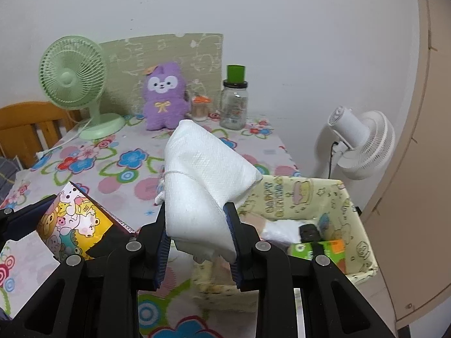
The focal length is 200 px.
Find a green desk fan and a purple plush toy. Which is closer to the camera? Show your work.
Green desk fan: at (73, 65), depth ≈ 40.2 cm
Purple plush toy: at (165, 108), depth ≈ 56.7 cm
Compare the depths: 40.2 < 56.7
Closer: green desk fan
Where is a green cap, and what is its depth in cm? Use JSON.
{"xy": [234, 71], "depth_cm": 50.7}
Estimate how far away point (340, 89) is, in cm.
63.1
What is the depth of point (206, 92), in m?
0.677
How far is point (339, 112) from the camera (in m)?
0.566
